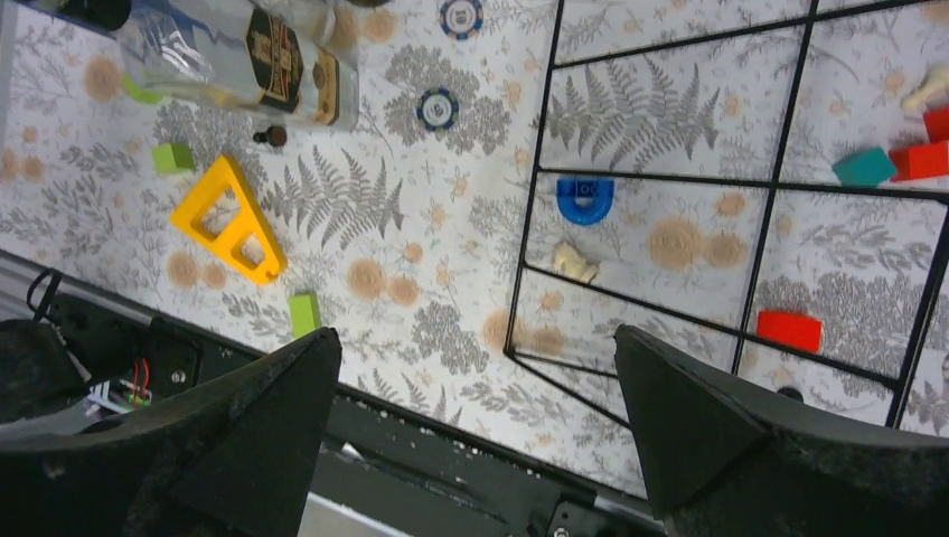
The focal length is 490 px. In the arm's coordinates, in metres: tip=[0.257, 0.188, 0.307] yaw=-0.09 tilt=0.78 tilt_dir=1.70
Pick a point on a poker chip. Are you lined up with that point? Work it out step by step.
Poker chip: pixel (437, 111)
Where the gripper would land if lowered vertically: (548, 257)
Error right in the picture ≈ -0.102 m
Error up in the picture ≈ 0.133 m
Picture right, in the arm's axes = (cos(yaw), sin(yaw)) = (cos(-0.09), sin(-0.09)) = (0.996, -0.090)
Picture up, in the arm's axes = (-sin(yaw), cos(yaw)) = (0.090, 0.996)
Move = error right · picture right + error up · picture up = -0.102 · (0.996, -0.090) + 0.133 · (0.090, 0.996) = (-0.090, 0.142) m
Goal = tip + move = (0.257, 0.188) + (-0.090, 0.142) = (0.167, 0.330) m
Distance to move = √((-0.090)² + 0.142²) = 0.168 m
Lined up (within 0.02 m)? 0.168 ≥ 0.02, so no
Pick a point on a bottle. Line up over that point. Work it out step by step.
Bottle: pixel (212, 53)
Where the gripper would land if lowered vertically: (548, 257)
Error right in the picture ≈ -0.182 m
Error up in the picture ≈ 0.131 m
Picture right, in the arm's axes = (cos(yaw), sin(yaw)) = (cos(-0.09), sin(-0.09)) = (0.996, -0.090)
Picture up, in the arm's axes = (-sin(yaw), cos(yaw)) = (0.090, 0.996)
Move = error right · picture right + error up · picture up = -0.182 · (0.996, -0.090) + 0.131 · (0.090, 0.996) = (-0.169, 0.147) m
Goal = tip + move = (0.257, 0.188) + (-0.169, 0.147) = (0.088, 0.335) m
Distance to move = √((-0.169)² + 0.147²) = 0.224 m
Lined up before the move (within 0.02 m)? 0.224 ≥ 0.02, so no
